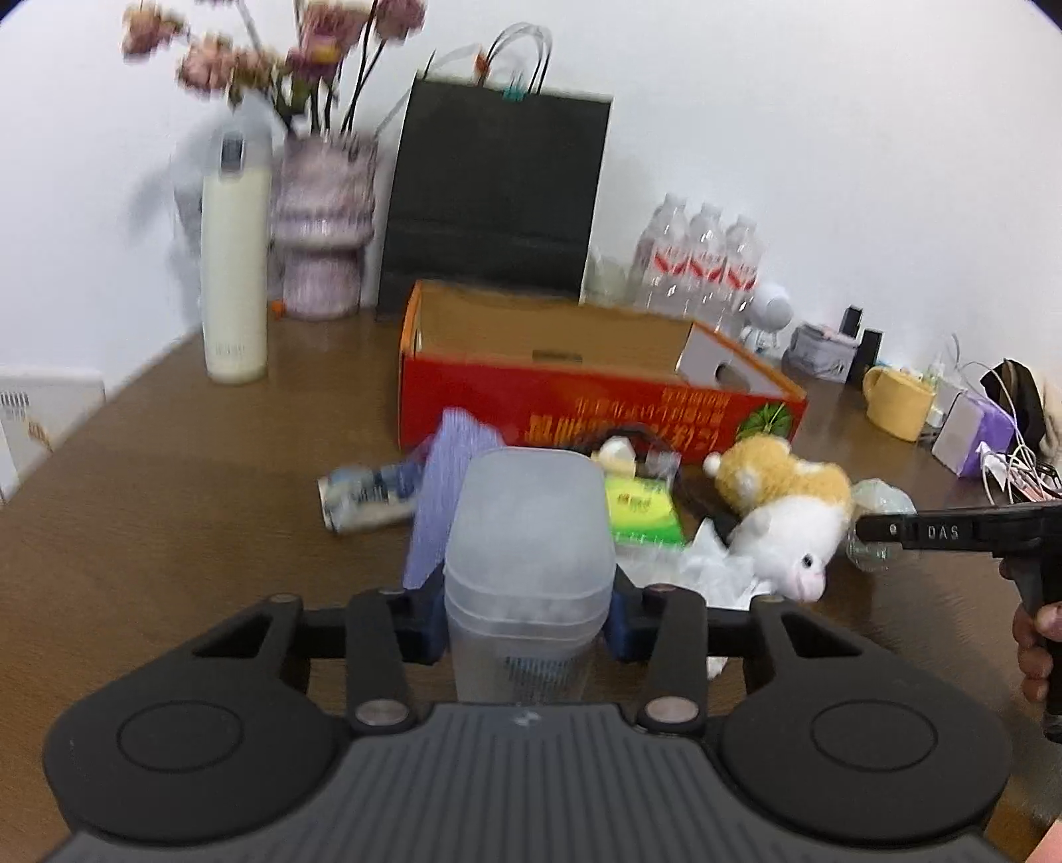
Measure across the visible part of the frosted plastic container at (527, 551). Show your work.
Real size ≈ 3.7 cm
Edge pixels: (443, 571), (613, 580)
Apparent size = √((613 - 443)² + (580 - 571)²) = 170 px
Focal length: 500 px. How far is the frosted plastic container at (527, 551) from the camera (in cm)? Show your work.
Depth = focal length × real size / apparent size = 500 × 3.7 / 170 = 10.9 cm
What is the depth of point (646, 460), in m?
0.35
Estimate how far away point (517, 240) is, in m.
0.57
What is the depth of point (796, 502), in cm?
26.1
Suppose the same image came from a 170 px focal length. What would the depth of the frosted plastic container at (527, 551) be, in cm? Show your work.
Depth = focal length × real size / apparent size = 170 × 3.7 / 170 = 3.7 cm
